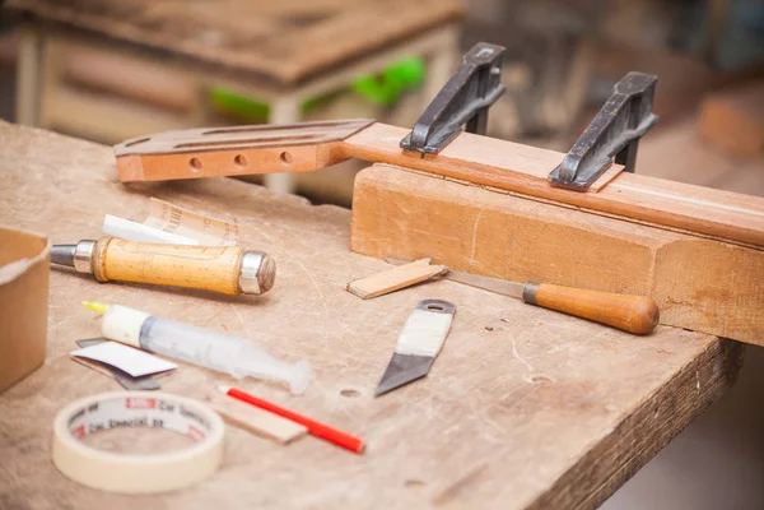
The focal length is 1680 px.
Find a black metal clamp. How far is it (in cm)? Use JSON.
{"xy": [610, 134], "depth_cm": 123.3}
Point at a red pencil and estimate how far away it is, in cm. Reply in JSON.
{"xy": [299, 420], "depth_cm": 98.3}
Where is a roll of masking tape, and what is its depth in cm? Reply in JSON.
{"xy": [136, 463], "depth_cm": 91.1}
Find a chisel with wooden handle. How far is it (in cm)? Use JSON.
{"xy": [572, 300], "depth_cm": 113.7}
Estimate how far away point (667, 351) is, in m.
1.099
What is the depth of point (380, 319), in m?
1.118
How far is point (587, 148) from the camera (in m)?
1.180
